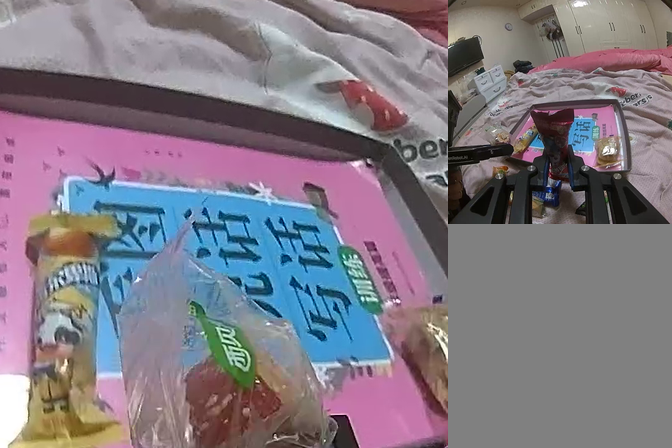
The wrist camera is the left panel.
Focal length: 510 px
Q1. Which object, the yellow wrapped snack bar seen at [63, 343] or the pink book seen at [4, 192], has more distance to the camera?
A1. The pink book.

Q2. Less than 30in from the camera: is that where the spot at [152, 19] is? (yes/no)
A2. Yes.

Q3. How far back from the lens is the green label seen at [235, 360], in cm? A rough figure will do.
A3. 9cm.

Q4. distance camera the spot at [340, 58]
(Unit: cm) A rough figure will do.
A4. 49cm.

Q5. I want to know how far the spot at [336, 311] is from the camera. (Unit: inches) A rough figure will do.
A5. 11in.

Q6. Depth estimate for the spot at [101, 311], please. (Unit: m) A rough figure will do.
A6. 0.21m.

